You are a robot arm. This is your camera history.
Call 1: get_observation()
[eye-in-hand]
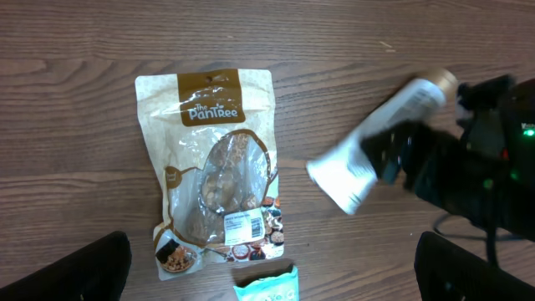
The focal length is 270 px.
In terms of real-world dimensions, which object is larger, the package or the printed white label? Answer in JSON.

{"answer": "package"}

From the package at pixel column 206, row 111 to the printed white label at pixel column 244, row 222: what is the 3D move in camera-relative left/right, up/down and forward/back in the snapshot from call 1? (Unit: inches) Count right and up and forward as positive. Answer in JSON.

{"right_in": 1.5, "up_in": -5.0, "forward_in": 0.7}

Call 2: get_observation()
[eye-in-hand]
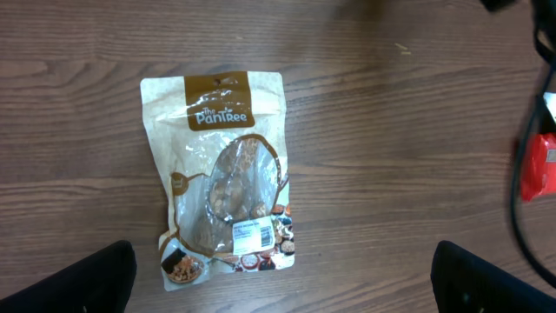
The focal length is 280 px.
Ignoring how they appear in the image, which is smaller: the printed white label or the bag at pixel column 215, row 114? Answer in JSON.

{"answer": "printed white label"}

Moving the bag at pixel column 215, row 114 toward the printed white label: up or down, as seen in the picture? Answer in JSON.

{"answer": "down"}

